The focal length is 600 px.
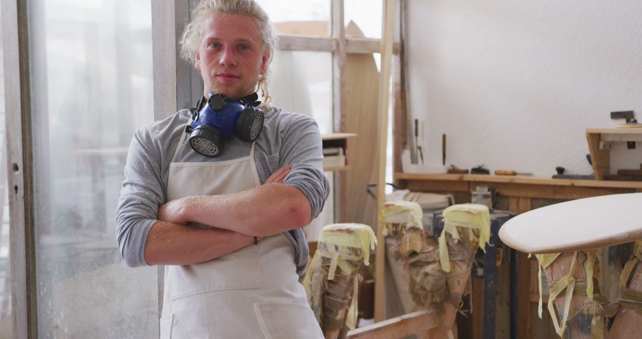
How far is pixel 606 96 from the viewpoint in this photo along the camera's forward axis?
436cm

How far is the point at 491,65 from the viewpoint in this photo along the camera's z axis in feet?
16.2

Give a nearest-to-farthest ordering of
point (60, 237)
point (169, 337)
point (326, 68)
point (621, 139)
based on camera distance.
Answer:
point (169, 337), point (60, 237), point (621, 139), point (326, 68)

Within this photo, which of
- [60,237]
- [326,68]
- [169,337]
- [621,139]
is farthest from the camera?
[326,68]

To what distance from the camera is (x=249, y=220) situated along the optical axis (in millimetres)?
1555

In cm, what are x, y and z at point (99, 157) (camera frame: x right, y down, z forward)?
(-103, -6, 279)

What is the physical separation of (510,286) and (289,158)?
3.37m

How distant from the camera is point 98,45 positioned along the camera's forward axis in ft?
9.15

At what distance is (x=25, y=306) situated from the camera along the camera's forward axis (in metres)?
3.06

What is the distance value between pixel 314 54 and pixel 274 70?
454mm

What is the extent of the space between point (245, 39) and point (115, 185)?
130 cm

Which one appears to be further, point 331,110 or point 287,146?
point 331,110

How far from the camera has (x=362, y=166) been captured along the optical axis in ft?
17.1

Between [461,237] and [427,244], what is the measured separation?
0.83 feet

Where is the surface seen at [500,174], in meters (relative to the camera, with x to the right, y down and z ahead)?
(1.43, 0.04, 4.80)

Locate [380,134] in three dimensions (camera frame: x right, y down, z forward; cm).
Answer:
(44, -26, 451)

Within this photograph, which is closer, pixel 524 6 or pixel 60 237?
pixel 60 237

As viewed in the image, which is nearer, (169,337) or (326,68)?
(169,337)

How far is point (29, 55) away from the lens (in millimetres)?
3062

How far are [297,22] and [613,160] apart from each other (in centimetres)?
259

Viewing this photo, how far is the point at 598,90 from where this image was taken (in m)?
4.39

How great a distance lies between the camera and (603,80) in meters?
4.37

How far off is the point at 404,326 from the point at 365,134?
2313mm
